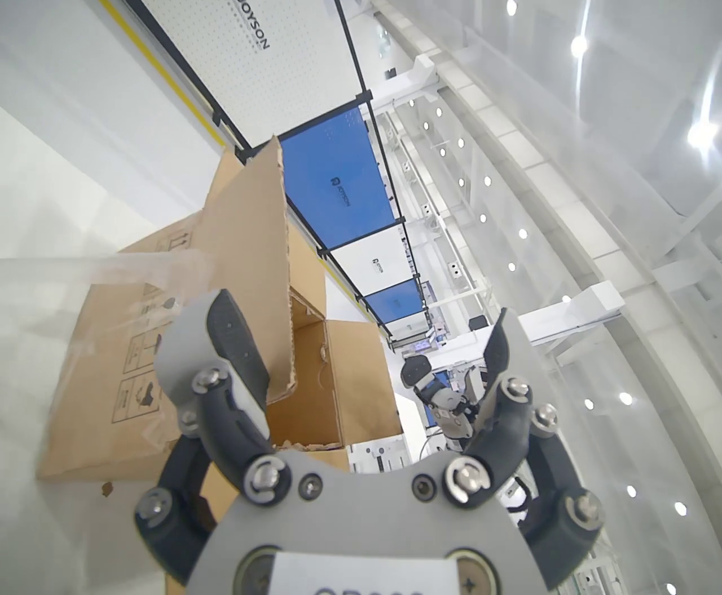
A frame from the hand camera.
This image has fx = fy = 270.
camera-to-point (525, 109) distance = 4.87 meters
closer to viewer point (400, 248) vs point (175, 284) = point (175, 284)
camera depth of point (218, 123) = 2.03 meters
point (398, 340) distance from viewpoint = 6.70 meters
nearer to lens (point (147, 368) / point (509, 123)) = point (147, 368)
